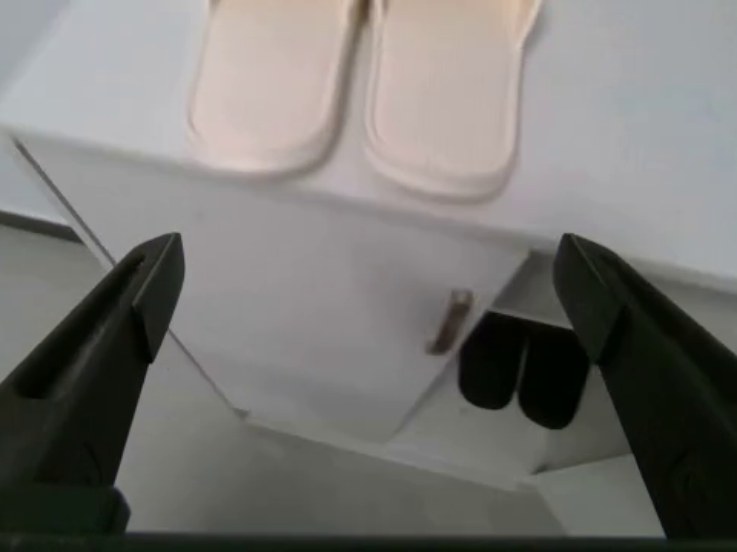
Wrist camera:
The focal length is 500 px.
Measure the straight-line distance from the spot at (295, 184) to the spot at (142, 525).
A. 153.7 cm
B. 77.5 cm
B
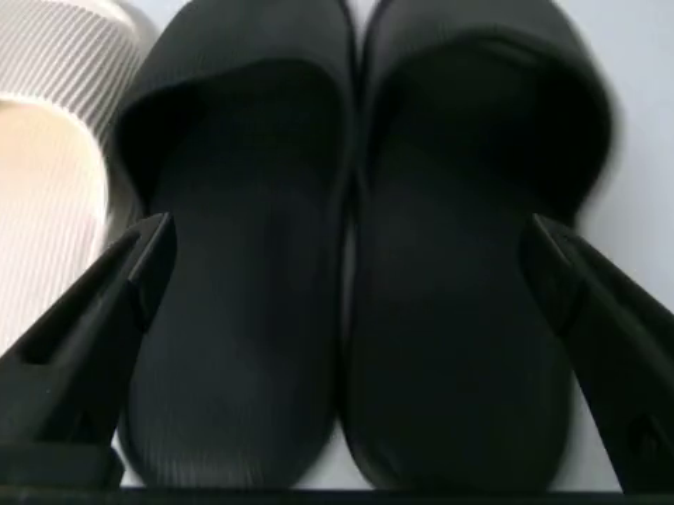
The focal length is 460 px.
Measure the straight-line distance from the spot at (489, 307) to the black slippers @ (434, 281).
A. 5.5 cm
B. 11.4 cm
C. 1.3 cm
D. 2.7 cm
D
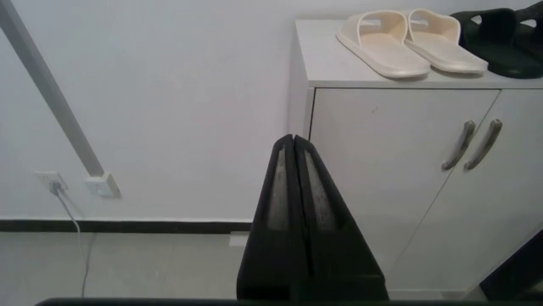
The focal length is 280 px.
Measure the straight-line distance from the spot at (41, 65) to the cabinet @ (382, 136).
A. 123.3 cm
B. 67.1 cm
B
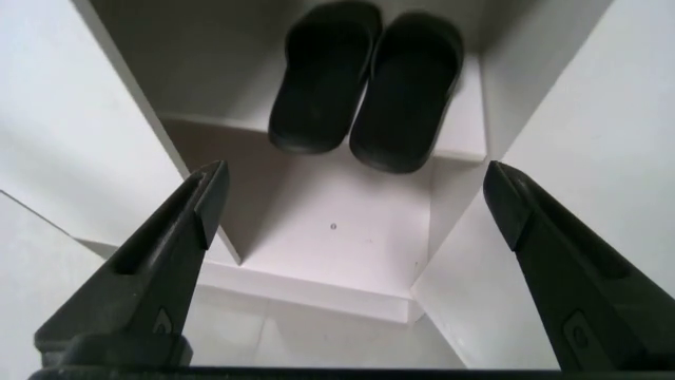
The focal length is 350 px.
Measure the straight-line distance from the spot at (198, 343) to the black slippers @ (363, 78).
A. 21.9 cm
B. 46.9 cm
B
